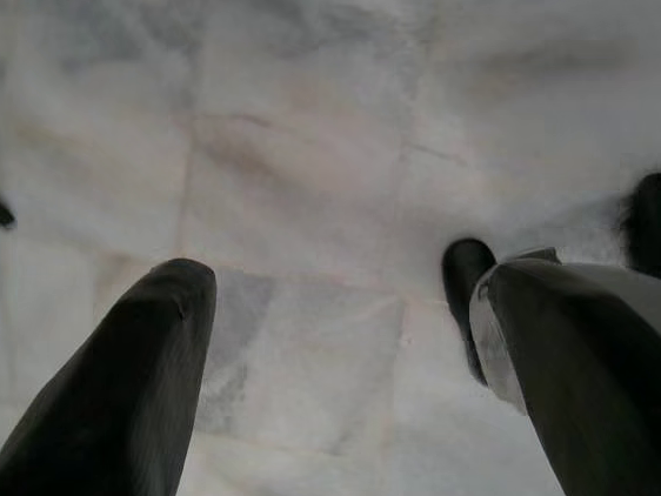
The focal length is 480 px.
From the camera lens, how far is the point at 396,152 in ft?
1.966

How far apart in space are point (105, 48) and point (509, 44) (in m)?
0.509

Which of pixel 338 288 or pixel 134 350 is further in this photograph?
pixel 338 288

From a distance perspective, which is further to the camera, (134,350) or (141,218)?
(141,218)

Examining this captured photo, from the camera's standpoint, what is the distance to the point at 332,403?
64.7cm

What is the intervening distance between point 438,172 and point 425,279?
0.445ft

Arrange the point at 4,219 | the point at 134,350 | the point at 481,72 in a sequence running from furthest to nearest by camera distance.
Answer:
1. the point at 4,219
2. the point at 481,72
3. the point at 134,350

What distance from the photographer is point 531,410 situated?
0.091 meters

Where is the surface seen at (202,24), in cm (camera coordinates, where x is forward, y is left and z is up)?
(60.0, 16.1, 28.2)

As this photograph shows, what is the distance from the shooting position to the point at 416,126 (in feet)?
1.947

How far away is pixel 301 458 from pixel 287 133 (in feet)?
1.441

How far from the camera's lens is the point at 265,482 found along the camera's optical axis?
2.199 ft

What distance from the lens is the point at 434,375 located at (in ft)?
2.066

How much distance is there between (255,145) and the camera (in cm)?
61.3

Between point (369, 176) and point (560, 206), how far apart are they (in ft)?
0.774

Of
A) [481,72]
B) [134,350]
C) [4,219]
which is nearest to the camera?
[134,350]

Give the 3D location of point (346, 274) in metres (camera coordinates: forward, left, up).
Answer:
(0.624, -0.020, -0.034)

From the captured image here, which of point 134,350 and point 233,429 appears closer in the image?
point 134,350

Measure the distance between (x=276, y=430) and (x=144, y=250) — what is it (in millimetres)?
305

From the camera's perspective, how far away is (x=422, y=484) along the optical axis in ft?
2.130

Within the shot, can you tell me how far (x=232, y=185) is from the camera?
0.622m

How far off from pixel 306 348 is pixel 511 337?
1.841 feet

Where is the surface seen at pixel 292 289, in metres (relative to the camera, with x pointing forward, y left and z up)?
(0.633, 0.050, -0.055)
